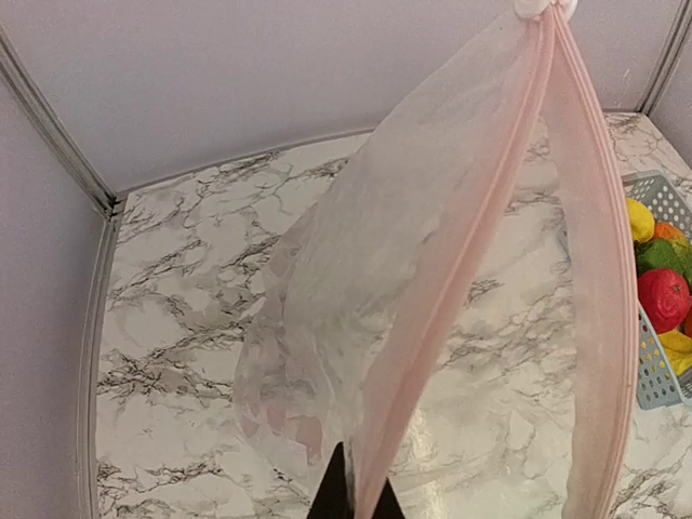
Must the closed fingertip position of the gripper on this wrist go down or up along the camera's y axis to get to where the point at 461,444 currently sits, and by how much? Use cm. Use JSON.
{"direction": "down", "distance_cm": 13.2}

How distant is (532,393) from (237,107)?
0.58 m

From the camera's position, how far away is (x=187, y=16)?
38.6 cm

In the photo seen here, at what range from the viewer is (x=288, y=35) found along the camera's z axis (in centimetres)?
44.7

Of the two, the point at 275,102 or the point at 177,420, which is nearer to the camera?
the point at 177,420

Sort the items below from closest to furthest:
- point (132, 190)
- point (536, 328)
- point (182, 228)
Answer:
point (536, 328)
point (182, 228)
point (132, 190)

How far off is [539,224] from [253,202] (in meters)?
0.42

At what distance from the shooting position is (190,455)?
0.35m

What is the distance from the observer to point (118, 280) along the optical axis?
48.0 cm

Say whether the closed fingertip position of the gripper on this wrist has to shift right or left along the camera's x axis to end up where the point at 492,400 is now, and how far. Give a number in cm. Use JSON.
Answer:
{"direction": "right", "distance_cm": 15.0}

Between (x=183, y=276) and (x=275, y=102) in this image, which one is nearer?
(x=183, y=276)

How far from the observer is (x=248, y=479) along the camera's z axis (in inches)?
13.11

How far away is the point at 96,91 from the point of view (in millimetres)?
431

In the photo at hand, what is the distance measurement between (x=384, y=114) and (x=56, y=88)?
0.56m

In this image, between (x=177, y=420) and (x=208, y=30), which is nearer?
(x=177, y=420)

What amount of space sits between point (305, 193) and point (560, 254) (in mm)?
375

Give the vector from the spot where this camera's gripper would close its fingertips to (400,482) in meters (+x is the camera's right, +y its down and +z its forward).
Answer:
(0.047, 0.165, 0.229)

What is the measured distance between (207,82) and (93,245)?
35.1 centimetres

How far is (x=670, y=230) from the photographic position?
0.38 metres

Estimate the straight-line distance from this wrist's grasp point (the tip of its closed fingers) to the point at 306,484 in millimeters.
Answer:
293

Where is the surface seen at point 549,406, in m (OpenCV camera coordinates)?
(0.218, 0.154, 0.344)

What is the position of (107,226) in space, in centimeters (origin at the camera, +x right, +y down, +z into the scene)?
(-45.1, -7.4, 56.6)

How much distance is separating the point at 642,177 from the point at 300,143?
21.88 inches

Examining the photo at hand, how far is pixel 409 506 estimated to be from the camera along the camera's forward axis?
1.012 ft

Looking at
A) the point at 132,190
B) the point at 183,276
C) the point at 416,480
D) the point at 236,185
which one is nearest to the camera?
the point at 416,480

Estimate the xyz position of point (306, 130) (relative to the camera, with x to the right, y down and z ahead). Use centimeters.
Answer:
(-8.0, -23.4, 59.7)

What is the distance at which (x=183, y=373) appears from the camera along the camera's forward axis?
0.40 meters
